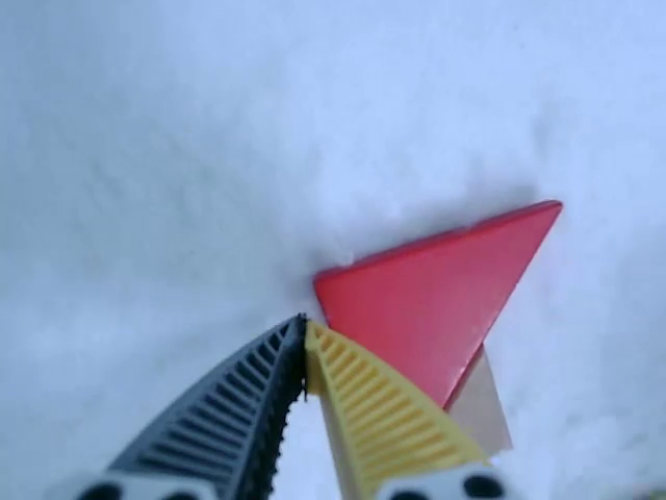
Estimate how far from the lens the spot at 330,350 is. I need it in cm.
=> 11.1
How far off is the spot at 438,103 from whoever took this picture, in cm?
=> 12.3
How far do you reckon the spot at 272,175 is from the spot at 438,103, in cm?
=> 4.7
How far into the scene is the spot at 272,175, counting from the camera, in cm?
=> 12.3
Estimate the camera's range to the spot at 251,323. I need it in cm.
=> 13.0
